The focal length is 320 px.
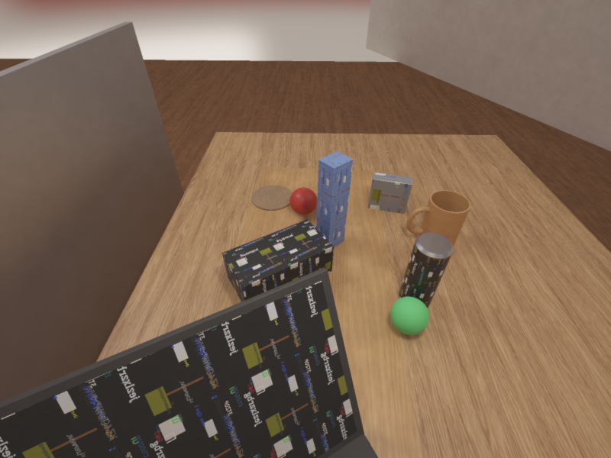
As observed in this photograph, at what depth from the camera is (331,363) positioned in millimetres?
348

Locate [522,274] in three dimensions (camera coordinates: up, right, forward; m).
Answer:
(-0.084, 0.401, 0.592)

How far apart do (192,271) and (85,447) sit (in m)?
0.353

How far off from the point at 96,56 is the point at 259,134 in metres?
0.454

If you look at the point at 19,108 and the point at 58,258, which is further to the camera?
the point at 58,258

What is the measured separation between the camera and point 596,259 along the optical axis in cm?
62.2

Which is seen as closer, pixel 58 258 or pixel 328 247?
pixel 328 247

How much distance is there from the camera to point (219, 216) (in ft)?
2.348

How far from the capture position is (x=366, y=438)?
0.383 metres

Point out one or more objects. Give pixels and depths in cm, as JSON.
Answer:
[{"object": "mug", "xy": [441, 217], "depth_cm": 58.8}, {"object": "coaster", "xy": [271, 198], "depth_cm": 76.1}, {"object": "box", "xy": [277, 259], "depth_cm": 52.8}, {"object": "can", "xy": [426, 267], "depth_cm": 46.0}]

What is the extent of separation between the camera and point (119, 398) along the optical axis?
0.261 meters

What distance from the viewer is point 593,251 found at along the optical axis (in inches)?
25.09

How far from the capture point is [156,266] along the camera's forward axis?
0.603 meters

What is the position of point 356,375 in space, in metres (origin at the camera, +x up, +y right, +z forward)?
(-0.206, 0.072, 0.451)

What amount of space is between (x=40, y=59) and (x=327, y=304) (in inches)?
26.08

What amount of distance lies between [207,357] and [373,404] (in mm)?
252

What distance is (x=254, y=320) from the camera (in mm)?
301

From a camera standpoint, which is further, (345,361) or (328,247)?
(328,247)
